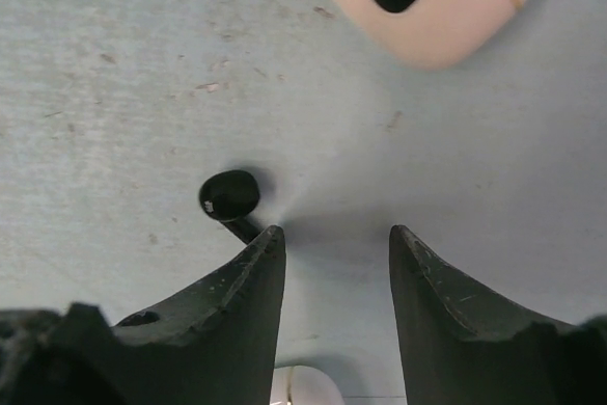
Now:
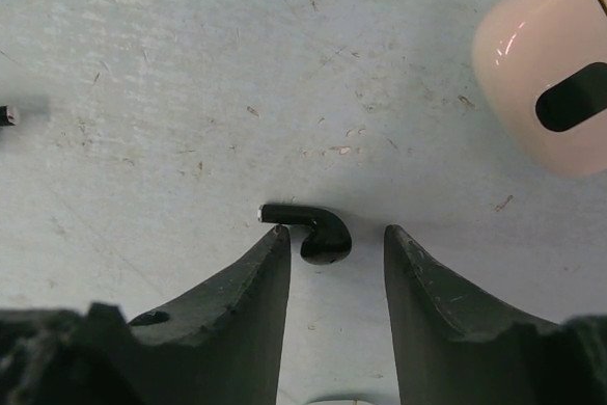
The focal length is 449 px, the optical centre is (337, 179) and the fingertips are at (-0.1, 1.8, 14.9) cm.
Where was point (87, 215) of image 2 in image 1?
out of view
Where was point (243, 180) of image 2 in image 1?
[118, 136]
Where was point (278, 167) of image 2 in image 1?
[150, 117]
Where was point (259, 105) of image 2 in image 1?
[113, 51]
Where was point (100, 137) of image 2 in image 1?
out of view
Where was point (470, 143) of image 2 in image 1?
[340, 59]
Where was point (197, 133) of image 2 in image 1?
[59, 92]
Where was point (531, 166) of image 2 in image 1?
[413, 76]
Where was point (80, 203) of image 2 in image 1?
out of view
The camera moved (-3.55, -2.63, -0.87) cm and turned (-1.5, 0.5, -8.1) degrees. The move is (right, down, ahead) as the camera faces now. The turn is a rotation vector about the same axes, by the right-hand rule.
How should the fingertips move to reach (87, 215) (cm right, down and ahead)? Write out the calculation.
Match in image 1: out of view, so can't triangulate
Estimated depth ≈ 15.3 cm
Right of the camera = (x - centre x) * depth / focal length = (87 - 337) * 15.3 / 449 = -8.5 cm
Down from the camera = (y - centre y) * depth / focal length = (215 - 179) * 15.3 / 449 = 1.2 cm
Offset = (right, down, depth) - fingertips = (-8.5, 1.2, 15.3) - (-0.1, 1.8, 14.9) = (-8.4, -0.6, 0.4) cm
Would closing now pinch that exact spot? no
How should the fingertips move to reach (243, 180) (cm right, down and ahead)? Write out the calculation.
Match in image 1: (118, 136)
Lens distortion: small
Corrected for the turn = (118, 136) rotated by (1.5, -0.5, 8.1) degrees = (121, 93)
Parallax in x = 121 - 243 = -122 px
Pixels from centre = 121 - 337 = -216 px
Depth = (focal length * move right - pixels from centre * move ahead) / parallax = (449 * (-3.55) - (-216) * (-0.87)) / (-122) = (-1593.95 - 187.92) / (-122) = -1781.87 / (-122) = 14.6 cm
Right of the camera = (x - centre x) * depth / focal length = (243 - 337) * 14.6 / 449 = -3.1 cm
Down from the camera = (y - centre y) * depth / focal length = (180 - 179) * 14.6 / 449 = 0.0 cm
Offset = (right, down, depth) - fingertips = (-3.1, 0.0, 14.6) - (-0.1, 1.8, 14.9) = (-3.0, -1.8, -0.3) cm
Would closing now pinch that exact spot? maybe
